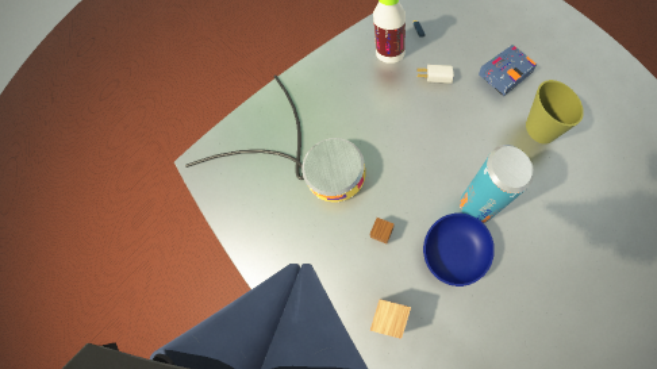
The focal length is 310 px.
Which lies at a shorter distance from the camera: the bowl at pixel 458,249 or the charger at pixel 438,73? the bowl
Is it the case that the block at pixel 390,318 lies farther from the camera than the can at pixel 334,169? no
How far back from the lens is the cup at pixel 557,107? 383 mm
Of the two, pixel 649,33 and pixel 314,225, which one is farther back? pixel 649,33
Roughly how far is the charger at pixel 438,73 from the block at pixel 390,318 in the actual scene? 368 mm
